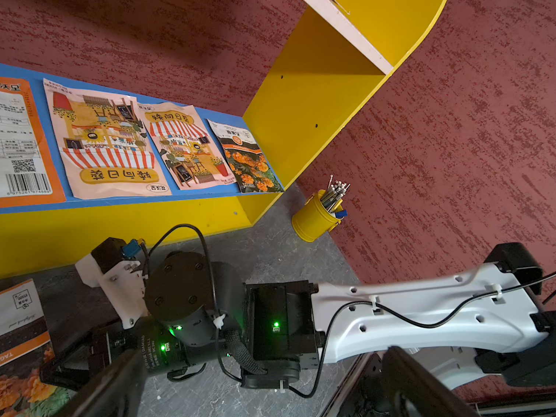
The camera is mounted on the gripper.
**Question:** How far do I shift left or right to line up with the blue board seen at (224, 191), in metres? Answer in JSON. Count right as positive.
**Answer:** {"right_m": -0.062}

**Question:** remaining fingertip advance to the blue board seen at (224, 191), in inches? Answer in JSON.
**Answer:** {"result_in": 12.8}

